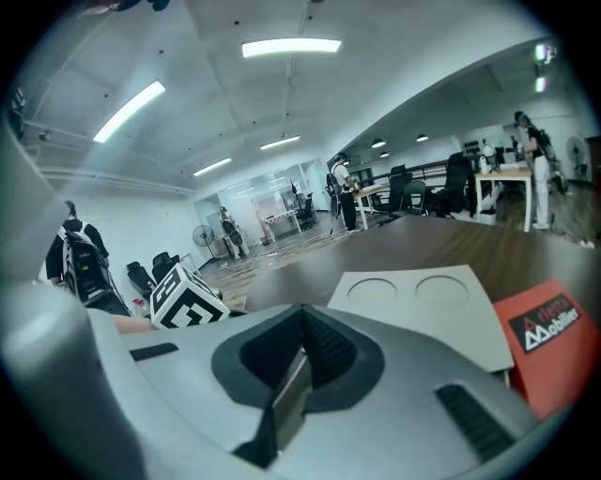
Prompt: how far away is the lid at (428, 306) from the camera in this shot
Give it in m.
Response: Roughly 0.14 m

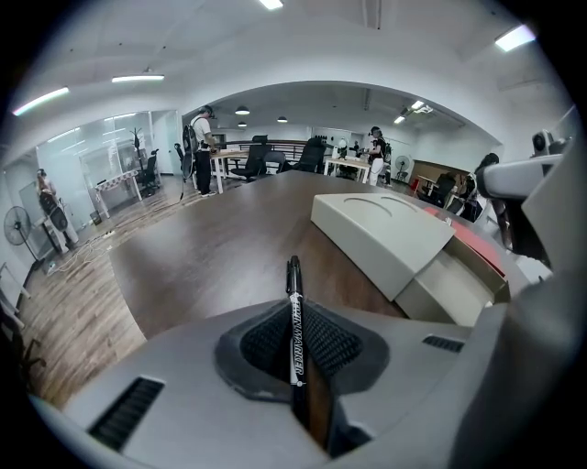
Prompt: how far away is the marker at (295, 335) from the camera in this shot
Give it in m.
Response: Roughly 0.08 m

